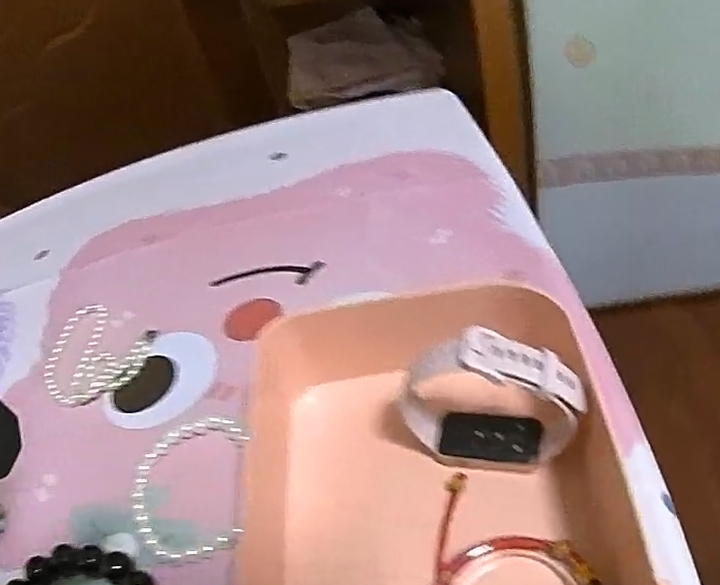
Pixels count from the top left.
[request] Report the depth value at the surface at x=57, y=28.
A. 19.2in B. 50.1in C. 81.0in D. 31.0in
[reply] B
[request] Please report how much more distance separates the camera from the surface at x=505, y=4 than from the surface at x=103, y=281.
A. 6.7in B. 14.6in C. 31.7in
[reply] B
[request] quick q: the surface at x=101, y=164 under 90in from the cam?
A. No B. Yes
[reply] B
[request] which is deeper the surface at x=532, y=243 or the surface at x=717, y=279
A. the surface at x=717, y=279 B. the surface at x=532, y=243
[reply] A
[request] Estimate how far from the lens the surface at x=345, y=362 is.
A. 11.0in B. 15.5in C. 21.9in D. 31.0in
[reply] A
